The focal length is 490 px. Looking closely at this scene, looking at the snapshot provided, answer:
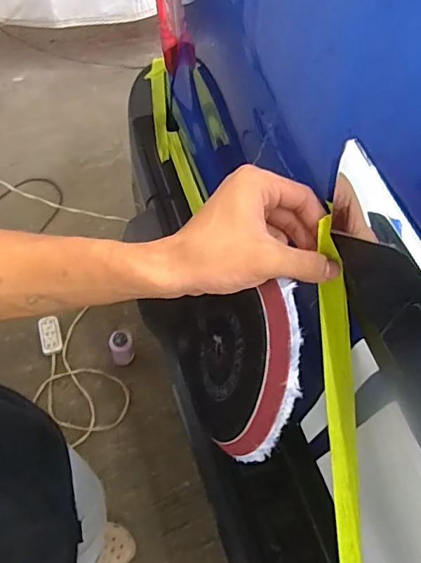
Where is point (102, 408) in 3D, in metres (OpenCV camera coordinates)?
(-0.311, 0.367, 1.404)

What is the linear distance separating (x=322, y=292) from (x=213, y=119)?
663 mm

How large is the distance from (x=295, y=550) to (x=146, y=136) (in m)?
0.73

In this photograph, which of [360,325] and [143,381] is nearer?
[360,325]

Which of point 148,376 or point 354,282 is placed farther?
point 148,376

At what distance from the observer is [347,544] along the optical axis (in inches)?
14.13

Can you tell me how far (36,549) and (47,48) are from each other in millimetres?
2121

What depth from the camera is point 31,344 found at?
147.8 cm

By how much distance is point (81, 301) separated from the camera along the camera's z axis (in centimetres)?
36.1

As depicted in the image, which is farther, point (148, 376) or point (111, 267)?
point (148, 376)

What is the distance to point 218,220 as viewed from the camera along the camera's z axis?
1.053 feet

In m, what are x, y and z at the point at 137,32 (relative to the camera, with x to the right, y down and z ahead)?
(-0.325, -1.111, 2.168)

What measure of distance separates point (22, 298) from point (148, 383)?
1.13 metres

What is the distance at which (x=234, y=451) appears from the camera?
342mm

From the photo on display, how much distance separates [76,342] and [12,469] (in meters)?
1.10

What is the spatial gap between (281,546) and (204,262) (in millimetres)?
628

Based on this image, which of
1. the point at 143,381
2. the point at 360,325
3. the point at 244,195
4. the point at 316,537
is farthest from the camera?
the point at 143,381

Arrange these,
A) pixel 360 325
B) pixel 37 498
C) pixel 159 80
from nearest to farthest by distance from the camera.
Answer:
pixel 360 325 < pixel 37 498 < pixel 159 80

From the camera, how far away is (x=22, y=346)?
147.0 cm

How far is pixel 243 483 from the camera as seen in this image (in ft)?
2.69

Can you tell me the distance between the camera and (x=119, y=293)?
1.138 feet

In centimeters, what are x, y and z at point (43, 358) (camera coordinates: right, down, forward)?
(-50.9, 23.2, 147.4)

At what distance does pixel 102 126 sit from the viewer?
1.96 m
